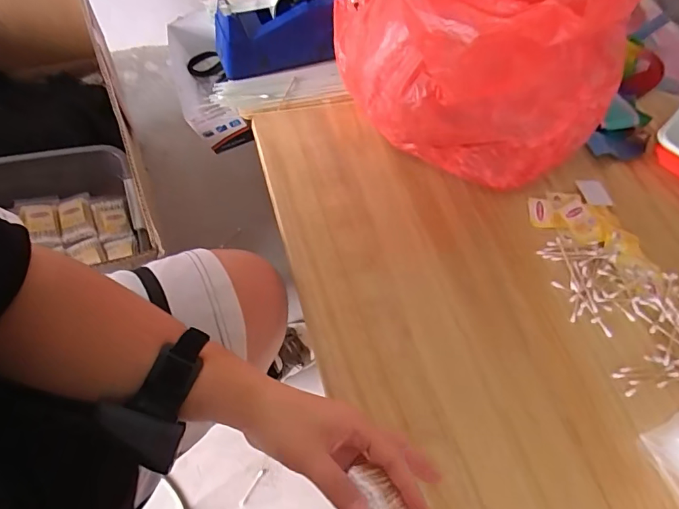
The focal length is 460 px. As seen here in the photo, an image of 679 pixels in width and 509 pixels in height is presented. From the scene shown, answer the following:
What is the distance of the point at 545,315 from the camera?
1.822 feet

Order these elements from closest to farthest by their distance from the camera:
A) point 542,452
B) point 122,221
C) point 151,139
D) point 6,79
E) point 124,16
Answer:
point 542,452 < point 122,221 < point 6,79 < point 151,139 < point 124,16

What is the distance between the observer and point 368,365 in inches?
20.08

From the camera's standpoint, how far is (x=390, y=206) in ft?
1.96

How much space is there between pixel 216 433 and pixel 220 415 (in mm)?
625

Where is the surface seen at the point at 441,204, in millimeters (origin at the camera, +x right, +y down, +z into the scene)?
(128, -66, 603)

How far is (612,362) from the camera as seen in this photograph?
54.2cm

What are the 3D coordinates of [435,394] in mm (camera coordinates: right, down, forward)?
(99, 147, 500)

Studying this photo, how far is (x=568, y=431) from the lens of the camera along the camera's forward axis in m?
0.51

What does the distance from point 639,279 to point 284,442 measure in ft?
1.56

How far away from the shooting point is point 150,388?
1.156 ft

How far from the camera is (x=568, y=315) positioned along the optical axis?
1.841 ft

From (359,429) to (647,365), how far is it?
1.177 ft

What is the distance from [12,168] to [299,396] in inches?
25.05

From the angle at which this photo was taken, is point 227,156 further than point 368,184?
Yes

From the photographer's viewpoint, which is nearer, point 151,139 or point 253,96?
point 253,96

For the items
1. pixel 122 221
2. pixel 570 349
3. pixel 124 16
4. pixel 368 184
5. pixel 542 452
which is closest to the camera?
pixel 542 452

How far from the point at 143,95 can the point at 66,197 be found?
74.3 centimetres

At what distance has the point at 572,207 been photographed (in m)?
0.63

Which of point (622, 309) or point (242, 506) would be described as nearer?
point (622, 309)

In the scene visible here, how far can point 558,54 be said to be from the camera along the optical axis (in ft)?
1.63

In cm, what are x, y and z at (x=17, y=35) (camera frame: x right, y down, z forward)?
(-63.8, -43.4, 82.7)

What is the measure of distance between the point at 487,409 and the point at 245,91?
20.25 inches
